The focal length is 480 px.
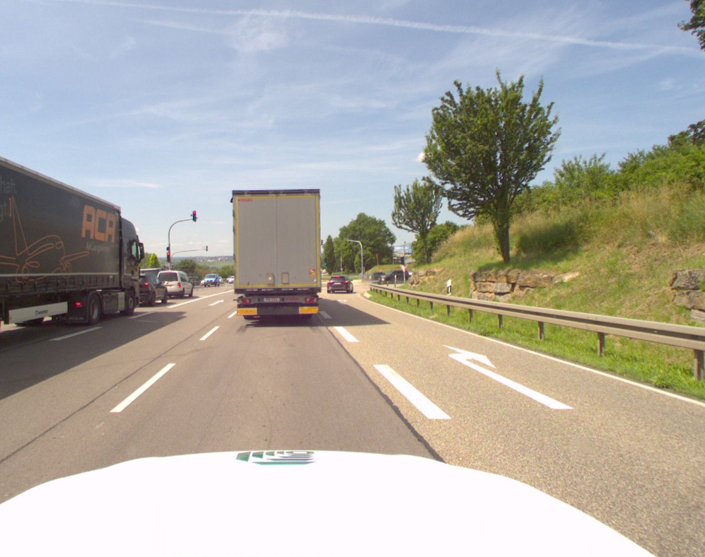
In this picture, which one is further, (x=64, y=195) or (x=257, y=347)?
(x=64, y=195)

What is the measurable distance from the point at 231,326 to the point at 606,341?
9157mm

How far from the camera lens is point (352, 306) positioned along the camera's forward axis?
2296 cm

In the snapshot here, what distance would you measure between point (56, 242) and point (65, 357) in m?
4.23

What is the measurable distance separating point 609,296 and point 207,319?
11.7 metres

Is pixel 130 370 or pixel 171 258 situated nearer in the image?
pixel 130 370

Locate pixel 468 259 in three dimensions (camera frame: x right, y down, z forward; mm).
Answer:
(5799, -961, 26475)

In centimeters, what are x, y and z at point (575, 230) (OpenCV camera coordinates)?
(788, -175, 1919)

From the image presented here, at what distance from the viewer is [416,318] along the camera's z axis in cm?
1691

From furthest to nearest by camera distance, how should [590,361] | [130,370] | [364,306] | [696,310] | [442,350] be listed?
[364,306] → [696,310] → [442,350] → [590,361] → [130,370]

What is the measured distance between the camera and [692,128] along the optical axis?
29.6 feet

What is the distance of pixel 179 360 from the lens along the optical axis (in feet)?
26.9

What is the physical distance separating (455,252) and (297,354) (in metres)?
22.3

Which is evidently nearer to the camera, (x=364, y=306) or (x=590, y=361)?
(x=590, y=361)

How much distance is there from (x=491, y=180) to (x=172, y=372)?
47.4 feet

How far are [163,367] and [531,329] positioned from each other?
986 cm

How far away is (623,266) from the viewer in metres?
15.2

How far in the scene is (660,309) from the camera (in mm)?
11799

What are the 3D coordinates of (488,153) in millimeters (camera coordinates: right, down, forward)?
(4534, -4287, 17651)

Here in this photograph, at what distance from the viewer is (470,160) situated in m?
17.7

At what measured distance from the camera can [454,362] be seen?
859cm

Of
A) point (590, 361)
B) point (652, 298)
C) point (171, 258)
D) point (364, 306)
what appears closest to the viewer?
point (590, 361)

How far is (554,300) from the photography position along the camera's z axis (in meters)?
15.6
